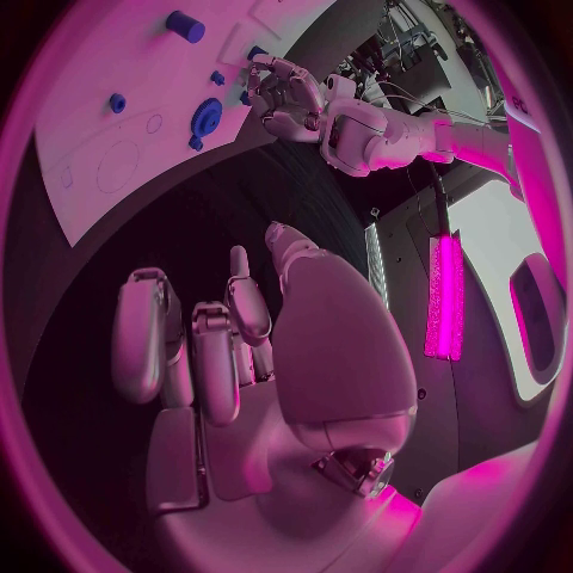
Identify the one closer to the camera: the spot at pixel (388, 238) or the spot at pixel (382, 219).
the spot at pixel (388, 238)
How far is the spot at pixel (401, 257) from me, looking through this camera, in centimetres?
180 cm
Say the depth of the spot at pixel (399, 196). Report lengths in centimetres.
222 cm
Which is the far one, the spot at pixel (152, 183) or the spot at pixel (225, 133)?
the spot at pixel (225, 133)
Kindly provide the distance between the spot at pixel (152, 183) and the spot at pixel (401, 257). Report lengths in centimetres.
246 cm
What's the 3D distance the spot at pixel (382, 219) to the spot at pixel (225, 133), in centimetres?
310 cm
